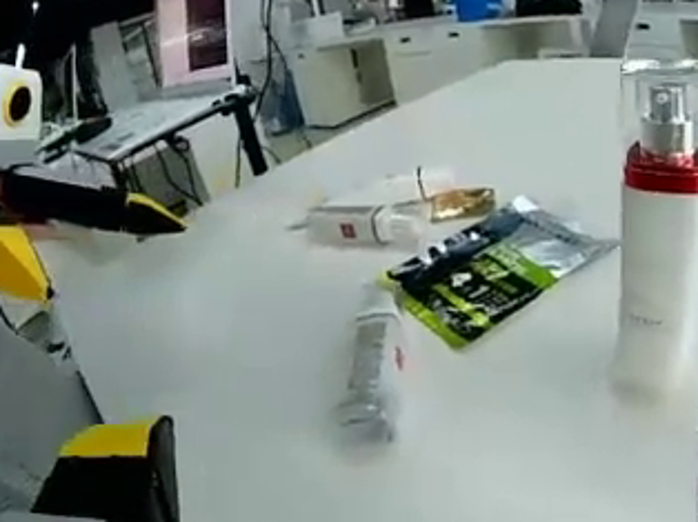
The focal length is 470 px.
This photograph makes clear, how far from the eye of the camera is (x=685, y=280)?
0.538 ft

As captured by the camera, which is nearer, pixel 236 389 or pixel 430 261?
pixel 236 389

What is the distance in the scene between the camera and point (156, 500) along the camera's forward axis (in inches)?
3.17

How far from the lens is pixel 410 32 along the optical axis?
9.155 feet

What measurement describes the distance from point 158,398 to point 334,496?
0.17m

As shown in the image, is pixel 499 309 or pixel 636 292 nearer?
pixel 636 292

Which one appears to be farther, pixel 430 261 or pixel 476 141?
pixel 476 141

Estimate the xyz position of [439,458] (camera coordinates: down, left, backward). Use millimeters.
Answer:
(102, -42, -224)

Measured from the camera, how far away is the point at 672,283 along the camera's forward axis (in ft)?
0.55

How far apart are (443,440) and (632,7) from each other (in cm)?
212.0

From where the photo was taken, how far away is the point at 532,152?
53.4 centimetres

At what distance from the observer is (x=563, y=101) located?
0.69 m

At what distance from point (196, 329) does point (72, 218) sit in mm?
151

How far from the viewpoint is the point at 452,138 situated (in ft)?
2.15

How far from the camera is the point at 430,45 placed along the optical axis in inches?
106.97

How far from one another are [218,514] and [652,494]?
217 mm

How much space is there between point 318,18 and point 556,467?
155.46 inches

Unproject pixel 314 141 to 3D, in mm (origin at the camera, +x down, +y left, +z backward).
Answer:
(-958, 294, -3714)

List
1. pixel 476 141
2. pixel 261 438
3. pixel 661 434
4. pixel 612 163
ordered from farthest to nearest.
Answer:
pixel 476 141, pixel 612 163, pixel 261 438, pixel 661 434

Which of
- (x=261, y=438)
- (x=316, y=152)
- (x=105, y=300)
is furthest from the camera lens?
(x=316, y=152)

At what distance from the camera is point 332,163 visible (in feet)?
2.29

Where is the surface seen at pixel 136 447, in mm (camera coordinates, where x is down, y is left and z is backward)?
(42, 49, -93)

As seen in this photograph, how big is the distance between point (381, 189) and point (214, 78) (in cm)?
45.4
